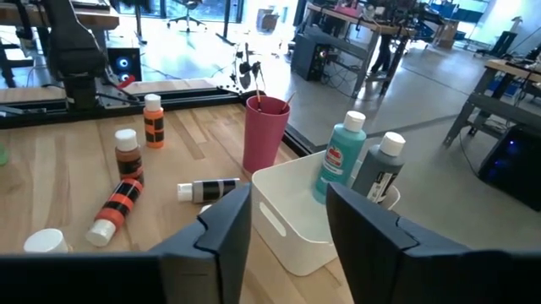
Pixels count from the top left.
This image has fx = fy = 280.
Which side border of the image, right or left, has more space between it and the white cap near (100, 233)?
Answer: right
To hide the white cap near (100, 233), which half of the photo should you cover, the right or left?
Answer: left
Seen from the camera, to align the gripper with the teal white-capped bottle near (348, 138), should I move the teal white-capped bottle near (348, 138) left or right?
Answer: left
